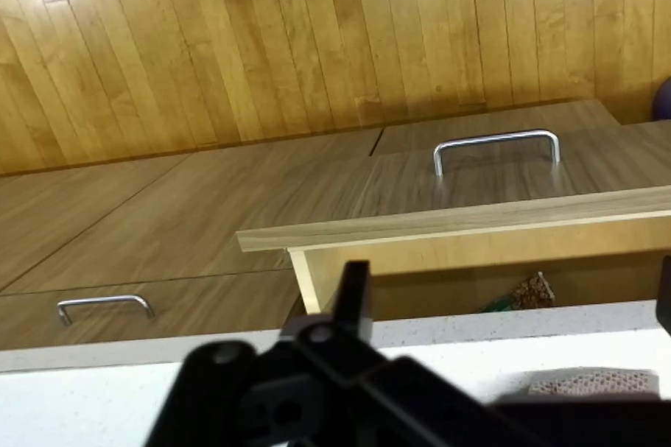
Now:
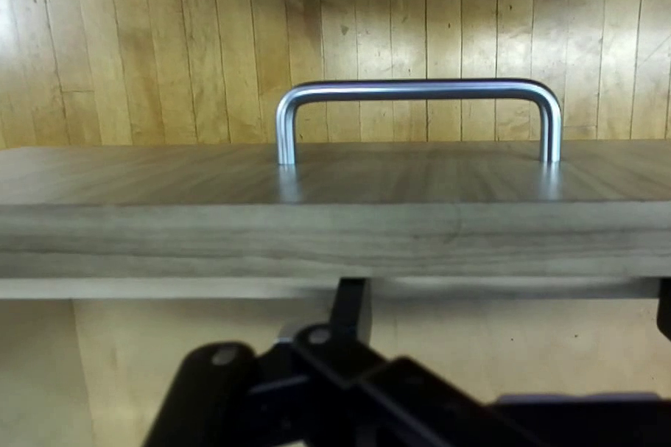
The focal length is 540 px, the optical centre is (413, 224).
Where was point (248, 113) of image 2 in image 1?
[333, 42]
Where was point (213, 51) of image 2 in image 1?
out of view
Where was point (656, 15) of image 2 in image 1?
out of view
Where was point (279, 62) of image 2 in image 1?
out of view
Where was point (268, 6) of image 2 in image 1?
out of view
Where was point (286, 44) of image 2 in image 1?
out of view
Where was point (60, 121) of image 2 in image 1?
[189, 69]
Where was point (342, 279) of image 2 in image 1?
on the gripper
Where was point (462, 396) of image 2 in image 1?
on the gripper
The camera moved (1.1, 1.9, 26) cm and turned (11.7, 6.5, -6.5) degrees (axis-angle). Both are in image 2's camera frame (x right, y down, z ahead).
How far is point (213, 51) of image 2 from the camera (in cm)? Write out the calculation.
Match in image 1: out of view, so can't triangulate
Estimated depth ≈ 93.0 cm
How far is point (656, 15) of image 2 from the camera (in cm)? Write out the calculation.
Match in image 1: out of view, so can't triangulate
Estimated depth ≈ 86.2 cm
